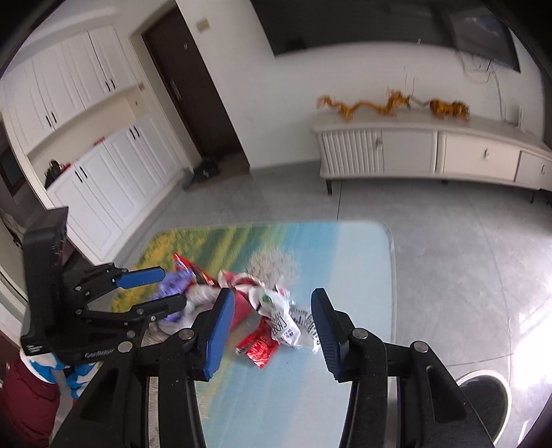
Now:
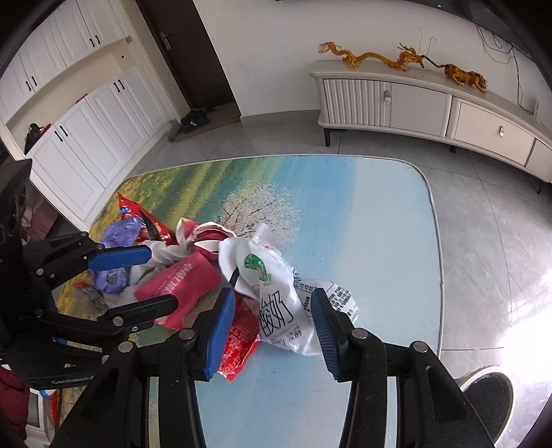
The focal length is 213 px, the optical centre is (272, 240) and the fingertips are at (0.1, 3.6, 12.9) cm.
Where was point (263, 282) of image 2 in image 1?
[272, 308]
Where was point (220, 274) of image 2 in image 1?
[251, 307]
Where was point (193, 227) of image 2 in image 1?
[231, 277]
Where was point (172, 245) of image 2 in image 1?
[216, 288]
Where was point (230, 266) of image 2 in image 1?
[255, 301]
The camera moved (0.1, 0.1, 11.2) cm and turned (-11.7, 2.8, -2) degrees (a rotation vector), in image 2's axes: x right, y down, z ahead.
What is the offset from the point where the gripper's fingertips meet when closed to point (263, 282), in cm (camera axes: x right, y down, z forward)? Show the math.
Match in image 1: (272, 308)
Lens distortion: too large to triangulate
Estimated depth ~ 12.2 cm
Right of the camera = (x - centre x) * depth / focal length = (263 - 272) * 12.2 / 213 = -0.5 cm
Down from the camera = (y - centre y) * depth / focal length = (282 - 240) * 12.2 / 213 = 2.4 cm
Offset = (right, down, depth) - fingertips = (-0.5, 2.4, 12.2) - (0.1, 3.6, 12.9) = (-0.6, -1.2, -0.7) cm
Between the fingers? maybe
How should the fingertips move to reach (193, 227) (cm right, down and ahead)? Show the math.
Match in image 1: (231, 277)
Lens distortion: too large to triangulate
Estimated depth ~ 19.5 cm
Right of the camera ~ -7.7 cm
Down from the camera ~ -1.2 cm
Offset = (right, down, depth) - fingertips = (-7.7, -1.2, 19.5) - (0.1, 3.6, 12.9) = (-7.8, -4.8, 6.6) cm
Between the fingers? no
